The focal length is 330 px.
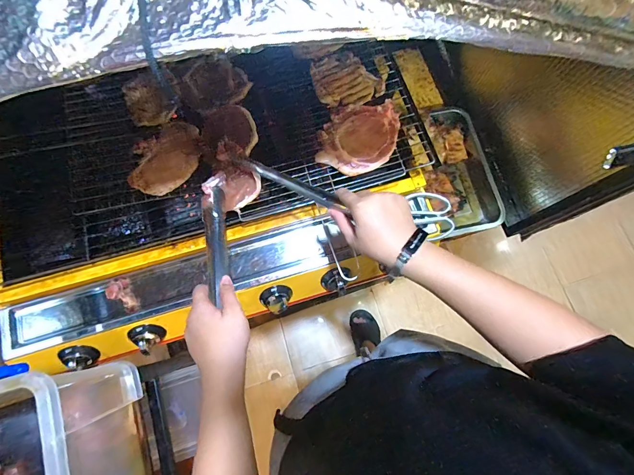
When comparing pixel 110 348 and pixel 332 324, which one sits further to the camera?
pixel 332 324

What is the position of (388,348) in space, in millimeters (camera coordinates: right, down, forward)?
(132, 204, 610)

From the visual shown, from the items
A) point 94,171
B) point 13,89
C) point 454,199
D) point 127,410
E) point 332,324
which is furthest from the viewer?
point 332,324

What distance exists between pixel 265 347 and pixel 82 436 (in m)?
0.923

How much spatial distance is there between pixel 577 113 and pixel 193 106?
26.59 inches

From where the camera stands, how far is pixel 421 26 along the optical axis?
0.298 meters

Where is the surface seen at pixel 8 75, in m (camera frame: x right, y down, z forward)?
(-0.245, -0.129, 0.264)

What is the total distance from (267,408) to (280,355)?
0.656 feet

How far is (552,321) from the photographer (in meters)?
0.351

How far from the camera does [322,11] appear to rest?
290 millimetres

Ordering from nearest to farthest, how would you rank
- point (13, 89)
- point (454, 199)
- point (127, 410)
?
point (13, 89), point (127, 410), point (454, 199)

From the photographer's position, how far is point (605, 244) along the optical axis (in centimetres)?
144.4

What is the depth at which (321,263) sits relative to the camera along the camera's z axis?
0.621 metres

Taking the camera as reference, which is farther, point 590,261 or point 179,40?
point 590,261

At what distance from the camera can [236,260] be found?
23.71 inches

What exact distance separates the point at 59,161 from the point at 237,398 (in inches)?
19.76

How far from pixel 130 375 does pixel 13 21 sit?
0.462 meters

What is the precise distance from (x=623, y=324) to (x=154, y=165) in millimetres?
1811

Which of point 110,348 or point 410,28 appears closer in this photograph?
point 410,28

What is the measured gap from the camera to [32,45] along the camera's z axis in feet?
0.869

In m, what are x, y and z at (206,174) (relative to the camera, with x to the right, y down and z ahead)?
(-0.190, -0.109, 0.573)

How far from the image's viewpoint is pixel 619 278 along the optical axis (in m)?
1.413

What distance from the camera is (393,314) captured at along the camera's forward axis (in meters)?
1.370
